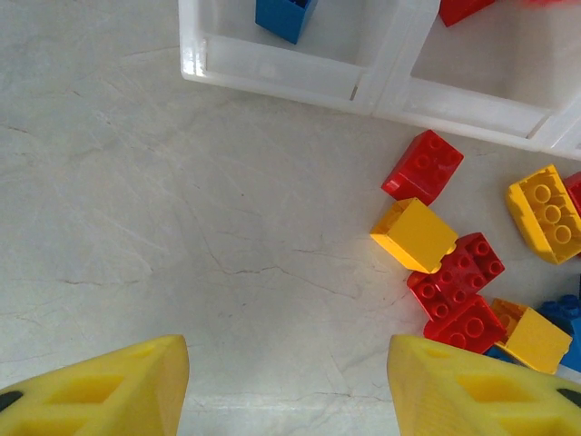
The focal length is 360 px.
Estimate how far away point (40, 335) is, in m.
0.23
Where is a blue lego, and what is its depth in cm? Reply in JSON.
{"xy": [283, 17], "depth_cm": 22.2}
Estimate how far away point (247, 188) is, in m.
0.24
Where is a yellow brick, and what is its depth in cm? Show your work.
Pixel: (412, 233)
Endpoints: (388, 212), (441, 258)
Apparent span = √((441 − 388)² + (258 − 212)²) = 70 px
True span ≈ 4.6 cm
Depth = focal length × true span / apparent span = 360 × 4.6 / 70 = 23.7 cm
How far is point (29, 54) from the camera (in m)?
0.23
